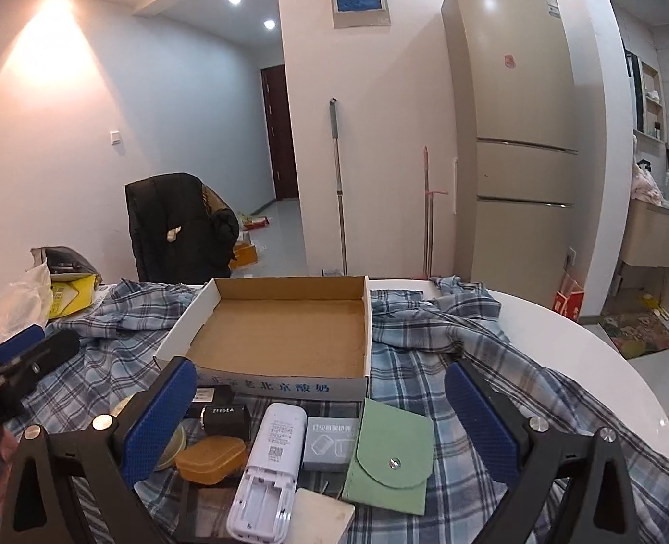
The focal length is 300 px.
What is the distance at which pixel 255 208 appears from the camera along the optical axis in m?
3.88

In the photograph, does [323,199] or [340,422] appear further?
[323,199]

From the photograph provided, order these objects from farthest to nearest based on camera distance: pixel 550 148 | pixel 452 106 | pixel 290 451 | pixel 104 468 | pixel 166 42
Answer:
pixel 166 42
pixel 452 106
pixel 550 148
pixel 290 451
pixel 104 468

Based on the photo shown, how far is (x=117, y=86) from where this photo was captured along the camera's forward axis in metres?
1.40

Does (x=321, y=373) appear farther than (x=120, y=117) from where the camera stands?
No

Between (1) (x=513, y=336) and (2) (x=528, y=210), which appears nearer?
(1) (x=513, y=336)

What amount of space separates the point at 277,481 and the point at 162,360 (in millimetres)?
195

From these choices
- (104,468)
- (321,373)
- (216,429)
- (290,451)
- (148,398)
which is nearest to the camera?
(104,468)

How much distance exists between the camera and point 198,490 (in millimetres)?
180

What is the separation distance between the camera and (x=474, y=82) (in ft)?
2.96

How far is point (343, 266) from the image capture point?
6.220 feet

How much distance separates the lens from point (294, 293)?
43.4cm

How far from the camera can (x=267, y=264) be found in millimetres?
2390

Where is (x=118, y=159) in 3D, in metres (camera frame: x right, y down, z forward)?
(-1.526, -0.811, 1.584)

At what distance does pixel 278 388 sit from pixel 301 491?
0.12 metres

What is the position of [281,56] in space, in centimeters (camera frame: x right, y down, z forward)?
(-73.7, -319.3, 347.4)

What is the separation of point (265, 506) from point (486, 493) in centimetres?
17.0

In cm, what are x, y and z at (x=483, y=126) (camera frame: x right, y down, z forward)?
(60.8, -58.3, 97.6)

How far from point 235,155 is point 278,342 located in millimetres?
3461

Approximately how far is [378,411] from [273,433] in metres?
0.09

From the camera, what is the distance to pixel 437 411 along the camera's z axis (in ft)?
0.83

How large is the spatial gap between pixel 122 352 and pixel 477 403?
1.414 ft

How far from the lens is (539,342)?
319mm
